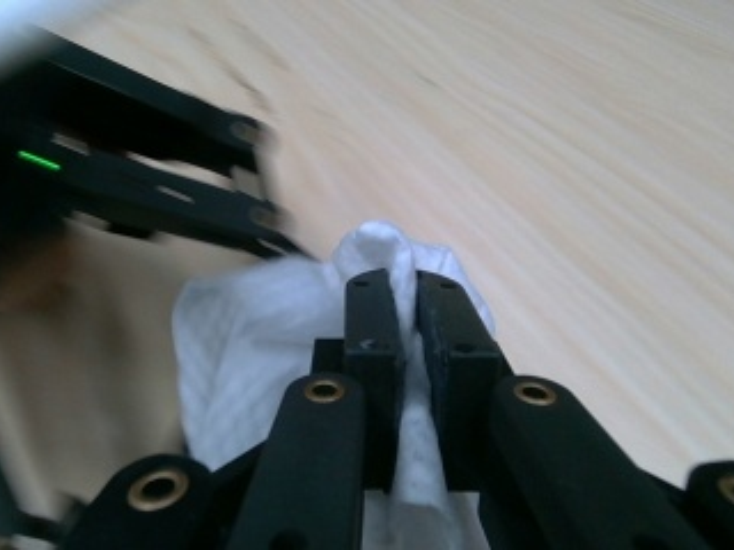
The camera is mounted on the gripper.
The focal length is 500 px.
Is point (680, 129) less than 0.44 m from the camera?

yes

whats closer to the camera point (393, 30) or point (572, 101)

point (572, 101)

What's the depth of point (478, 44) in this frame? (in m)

0.281 m

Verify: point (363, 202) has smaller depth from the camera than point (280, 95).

yes

